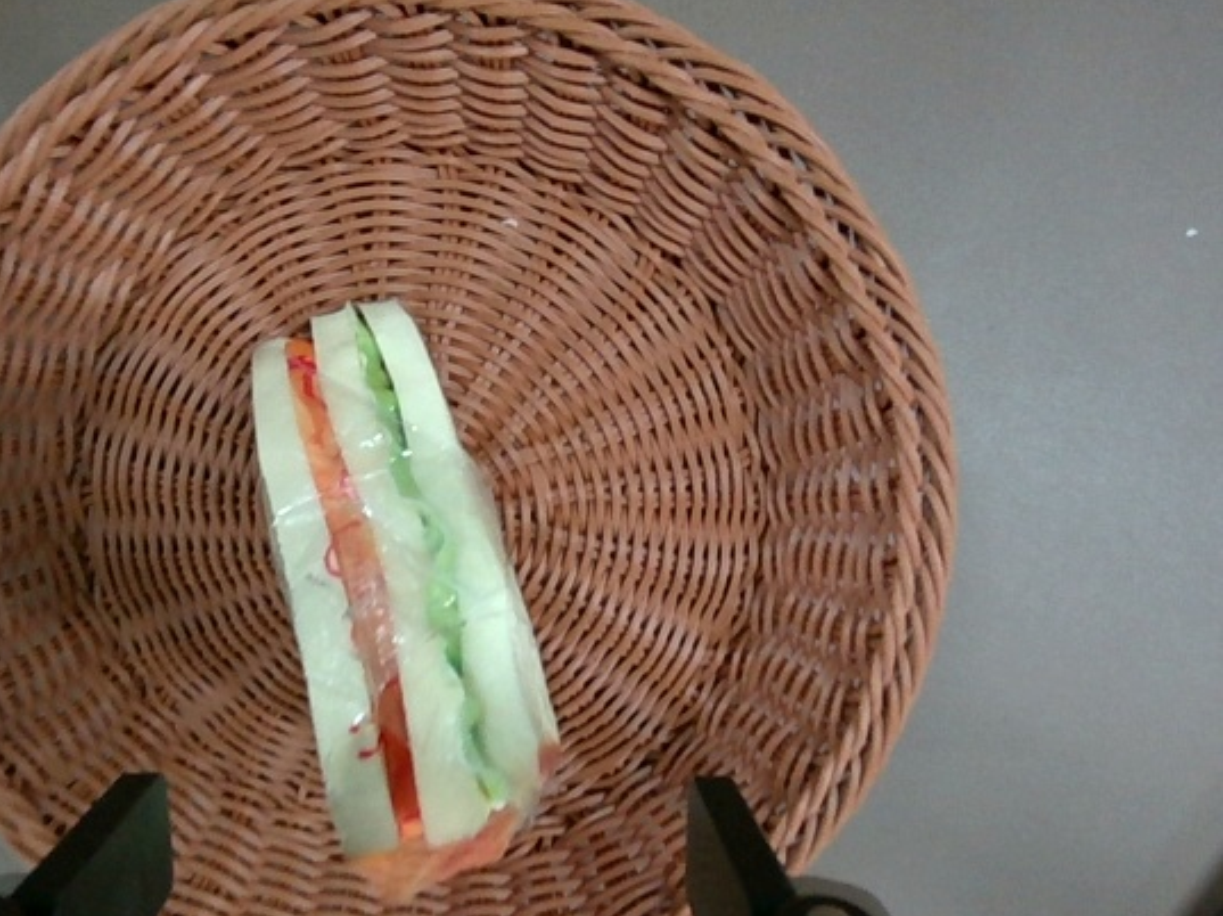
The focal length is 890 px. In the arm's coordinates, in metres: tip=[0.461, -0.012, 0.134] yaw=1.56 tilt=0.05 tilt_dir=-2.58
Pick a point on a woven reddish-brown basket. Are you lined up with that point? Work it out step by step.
Woven reddish-brown basket: pixel (723, 361)
Going straight down, the gripper lands at: (440, 764)
Gap right in the picture ≈ 0.078 m
Gap up in the picture ≈ 0.083 m
Picture right, in the arm's axes = (cos(yaw), sin(yaw)) = (cos(1.56), sin(1.56)) = (0.011, 1.000)
Picture up, in the arm's axes = (-sin(yaw), cos(yaw)) = (-1.000, 0.011)
Move = gap right · picture right + gap up · picture up = 0.078 · (0.011, 1.000) + 0.083 · (-1.000, 0.011) = (-0.082, 0.079) m
Goal = tip + move = (0.461, -0.012) + (-0.082, 0.079) = (0.379, 0.067) m
Length of the move = √((-0.082)² + 0.079²) = 0.114 m
Lined up (within 0.02 m)? 0.114 ≥ 0.02, so no
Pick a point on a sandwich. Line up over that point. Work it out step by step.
Sandwich: pixel (404, 611)
Going straight down, the gripper lands at: (440, 764)
Gap right in the picture ≈ -0.009 m
Gap up in the picture ≈ 0.026 m
Picture right, in the arm's axes = (cos(yaw), sin(yaw)) = (cos(1.56), sin(1.56)) = (0.011, 1.000)
Picture up, in the arm's axes = (-sin(yaw), cos(yaw)) = (-1.000, 0.011)
Move = gap right · picture right + gap up · picture up = -0.009 · (0.011, 1.000) + 0.026 · (-1.000, 0.011) = (-0.026, -0.009) m
Goal = tip + move = (0.461, -0.012) + (-0.026, -0.009) = (0.435, -0.021) m
Length of the move = √((-0.026)² + (-0.009)²) = 0.028 m
Lined up to begin with (within 0.02 m)? 0.028 ≥ 0.02, so no
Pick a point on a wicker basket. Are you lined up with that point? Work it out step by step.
Wicker basket: pixel (723, 292)
Going straight down, the gripper lands at: (440, 764)
Gap right in the picture ≈ 0.076 m
Gap up in the picture ≈ 0.102 m
Picture right, in the arm's axes = (cos(yaw), sin(yaw)) = (cos(1.56), sin(1.56)) = (0.011, 1.000)
Picture up, in the arm's axes = (-sin(yaw), cos(yaw)) = (-1.000, 0.011)
Move = gap right · picture right + gap up · picture up = 0.076 · (0.011, 1.000) + 0.102 · (-1.000, 0.011) = (-0.101, 0.077) m
Goal = tip + move = (0.461, -0.012) + (-0.101, 0.077) = (0.360, 0.065) m
Length of the move = √((-0.101)² + 0.077²) = 0.127 m
Lined up (within 0.02 m)? 0.127 ≥ 0.02, so no
